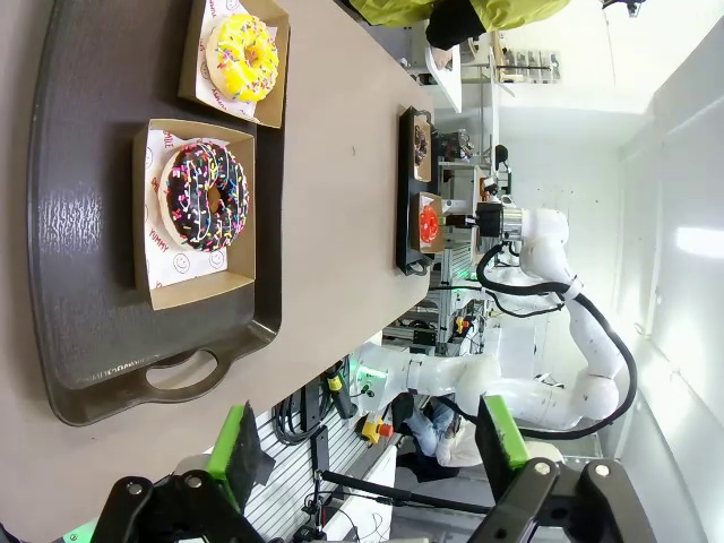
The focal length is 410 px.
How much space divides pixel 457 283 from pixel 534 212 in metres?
1.748

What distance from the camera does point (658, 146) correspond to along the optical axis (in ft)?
9.782

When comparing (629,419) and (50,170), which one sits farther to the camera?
(629,419)

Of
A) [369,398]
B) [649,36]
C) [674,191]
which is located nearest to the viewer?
[369,398]

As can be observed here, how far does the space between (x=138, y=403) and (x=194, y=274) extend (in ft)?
0.419

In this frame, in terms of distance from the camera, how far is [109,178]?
0.267 metres

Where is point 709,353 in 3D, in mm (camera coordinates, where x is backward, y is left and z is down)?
(-2043, -2399, 524)

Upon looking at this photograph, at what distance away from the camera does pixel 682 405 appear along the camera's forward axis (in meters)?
2.323

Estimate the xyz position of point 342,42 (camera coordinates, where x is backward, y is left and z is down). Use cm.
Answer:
(-59.0, 3.1, -38.1)

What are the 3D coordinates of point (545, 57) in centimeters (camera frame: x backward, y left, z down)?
(-398.2, -216.6, -258.4)

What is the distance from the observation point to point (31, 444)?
210 mm

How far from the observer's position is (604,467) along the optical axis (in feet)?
0.275

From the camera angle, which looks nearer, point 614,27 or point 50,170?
point 50,170

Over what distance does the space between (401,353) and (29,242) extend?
1.034 m

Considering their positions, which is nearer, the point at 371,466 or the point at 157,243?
the point at 157,243

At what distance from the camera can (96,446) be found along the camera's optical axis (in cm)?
26.7

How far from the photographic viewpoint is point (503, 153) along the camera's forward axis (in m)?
3.441

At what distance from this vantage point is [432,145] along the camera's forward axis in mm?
1003

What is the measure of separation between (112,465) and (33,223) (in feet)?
0.688

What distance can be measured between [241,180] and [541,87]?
462.8 cm

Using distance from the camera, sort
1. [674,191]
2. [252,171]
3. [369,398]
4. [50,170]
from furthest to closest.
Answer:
[674,191] > [369,398] > [252,171] > [50,170]

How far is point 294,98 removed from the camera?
491 mm

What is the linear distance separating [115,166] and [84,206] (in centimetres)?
4.2
